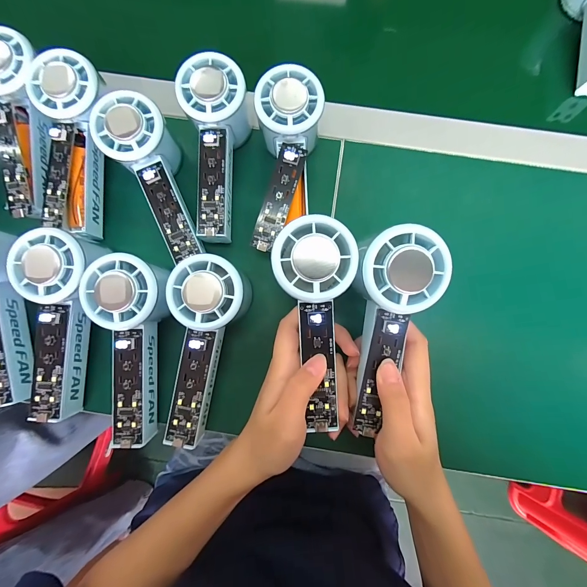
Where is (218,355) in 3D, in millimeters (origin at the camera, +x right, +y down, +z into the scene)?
(-64, 53, 253)

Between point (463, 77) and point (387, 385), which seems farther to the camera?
point (463, 77)

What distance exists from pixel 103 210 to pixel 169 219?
0.084 m

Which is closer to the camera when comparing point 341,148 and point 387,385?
point 387,385

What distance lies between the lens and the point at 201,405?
0.771 ft

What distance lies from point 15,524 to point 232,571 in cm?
67.1

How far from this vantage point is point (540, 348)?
505mm

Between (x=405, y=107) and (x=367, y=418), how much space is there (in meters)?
0.710

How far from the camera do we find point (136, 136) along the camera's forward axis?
0.241m

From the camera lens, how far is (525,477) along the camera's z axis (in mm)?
524

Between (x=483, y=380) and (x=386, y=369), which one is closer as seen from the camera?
(x=386, y=369)

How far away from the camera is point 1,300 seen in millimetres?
246

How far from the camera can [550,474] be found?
0.496m

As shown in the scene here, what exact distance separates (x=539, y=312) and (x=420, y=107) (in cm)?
48.4

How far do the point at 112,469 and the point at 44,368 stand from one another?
81.1cm

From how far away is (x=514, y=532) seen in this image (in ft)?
3.241

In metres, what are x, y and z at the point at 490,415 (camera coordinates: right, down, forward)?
(0.376, 0.232, 0.565)

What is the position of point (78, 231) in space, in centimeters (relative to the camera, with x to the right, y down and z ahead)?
(-18.6, -5.3, 25.7)

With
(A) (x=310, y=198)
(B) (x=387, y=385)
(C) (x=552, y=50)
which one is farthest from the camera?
(C) (x=552, y=50)

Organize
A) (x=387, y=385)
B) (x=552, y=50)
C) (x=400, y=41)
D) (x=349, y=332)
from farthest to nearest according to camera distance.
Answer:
(x=400, y=41) → (x=552, y=50) → (x=349, y=332) → (x=387, y=385)

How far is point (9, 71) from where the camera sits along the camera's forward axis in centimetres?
25.3

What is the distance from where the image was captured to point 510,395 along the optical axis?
547mm

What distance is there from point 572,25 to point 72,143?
532 mm
